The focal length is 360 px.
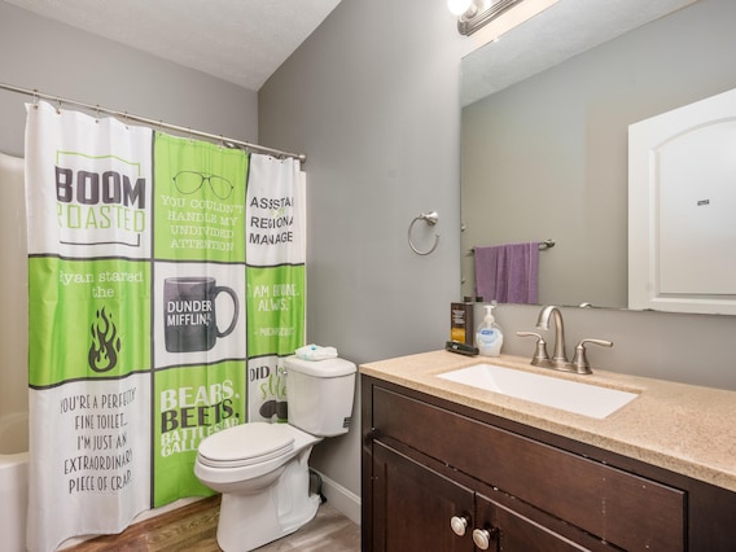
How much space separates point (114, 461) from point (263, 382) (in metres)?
0.76

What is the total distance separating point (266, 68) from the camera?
2520mm

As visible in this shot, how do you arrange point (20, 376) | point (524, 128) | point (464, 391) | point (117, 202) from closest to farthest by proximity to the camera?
point (464, 391) < point (524, 128) < point (117, 202) < point (20, 376)

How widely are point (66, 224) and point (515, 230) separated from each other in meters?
1.84

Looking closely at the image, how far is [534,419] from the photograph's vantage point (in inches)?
28.6

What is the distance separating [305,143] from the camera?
7.49 ft

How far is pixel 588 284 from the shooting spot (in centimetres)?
113

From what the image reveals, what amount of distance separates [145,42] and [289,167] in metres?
1.23

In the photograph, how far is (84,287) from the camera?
156cm

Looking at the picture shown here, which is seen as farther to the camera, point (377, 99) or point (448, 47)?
point (377, 99)

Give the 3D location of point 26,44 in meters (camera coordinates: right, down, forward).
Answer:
(-1.90, -1.29, 1.95)

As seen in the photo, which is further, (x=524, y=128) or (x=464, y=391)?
(x=524, y=128)

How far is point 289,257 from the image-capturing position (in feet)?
7.03

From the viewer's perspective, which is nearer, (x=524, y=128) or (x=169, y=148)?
(x=524, y=128)

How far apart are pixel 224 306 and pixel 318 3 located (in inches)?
67.7

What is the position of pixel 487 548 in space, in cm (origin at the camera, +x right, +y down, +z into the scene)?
(26, 59, 79)

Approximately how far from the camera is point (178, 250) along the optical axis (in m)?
1.80

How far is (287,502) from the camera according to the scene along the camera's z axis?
5.69 feet

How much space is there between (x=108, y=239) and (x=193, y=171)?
533 millimetres

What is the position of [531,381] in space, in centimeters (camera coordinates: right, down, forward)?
(50, 32, 112)

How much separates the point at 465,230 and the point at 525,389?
606 millimetres

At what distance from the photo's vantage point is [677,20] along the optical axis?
97cm

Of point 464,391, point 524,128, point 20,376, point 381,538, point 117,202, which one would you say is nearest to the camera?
point 464,391
